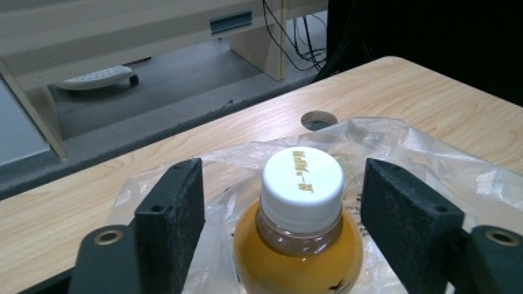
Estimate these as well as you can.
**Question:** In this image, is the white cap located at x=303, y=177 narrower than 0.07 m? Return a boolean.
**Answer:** true

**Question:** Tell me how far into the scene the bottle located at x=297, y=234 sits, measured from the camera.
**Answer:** Approximately 10.8 cm.

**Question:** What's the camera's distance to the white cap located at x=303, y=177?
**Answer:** The white cap located at x=303, y=177 sits about 10.5 cm away.

